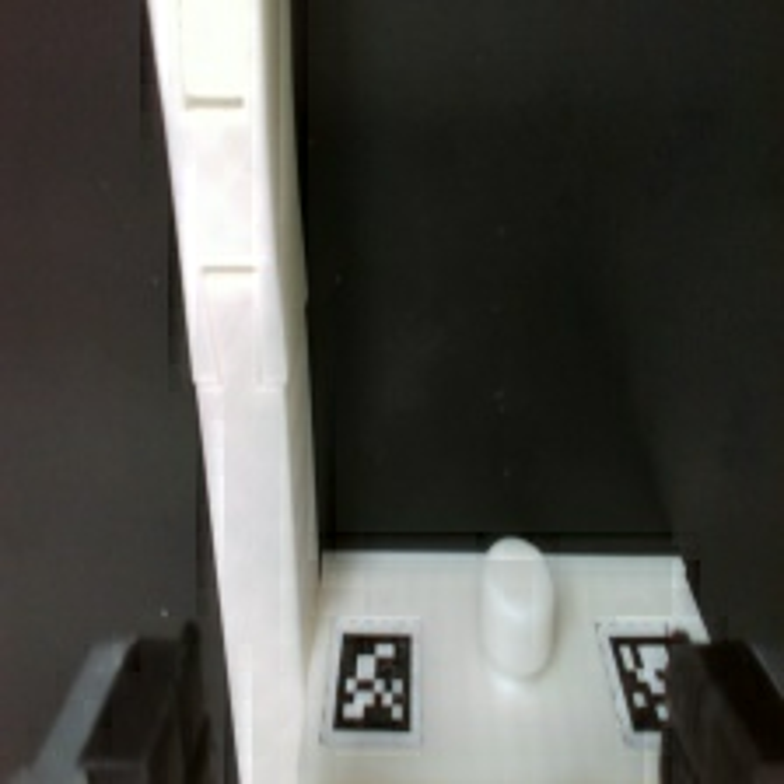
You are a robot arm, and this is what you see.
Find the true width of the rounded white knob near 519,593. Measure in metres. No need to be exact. Approx. 0.02 metres
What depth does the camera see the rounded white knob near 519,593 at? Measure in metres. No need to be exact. Approx. 0.15 metres
